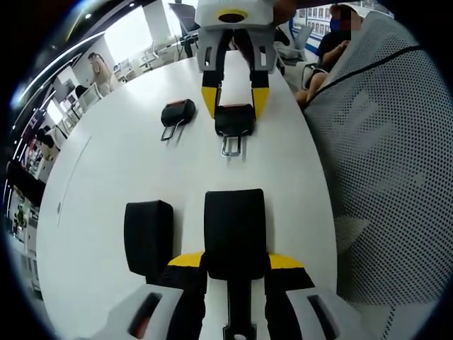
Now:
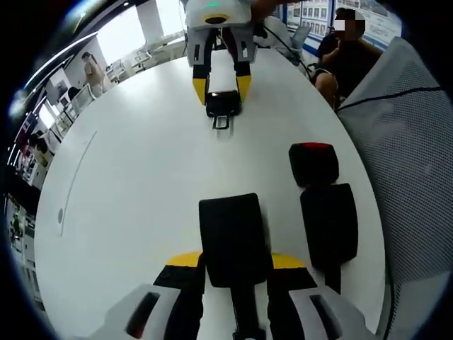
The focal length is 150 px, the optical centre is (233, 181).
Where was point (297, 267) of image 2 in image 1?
on the gripper
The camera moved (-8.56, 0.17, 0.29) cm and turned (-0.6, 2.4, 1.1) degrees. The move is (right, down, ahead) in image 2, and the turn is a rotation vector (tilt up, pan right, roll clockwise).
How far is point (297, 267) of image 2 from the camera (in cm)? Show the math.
Match in image 1: it moves with the camera, so can't triangulate
Estimated depth ≈ 7.7 cm
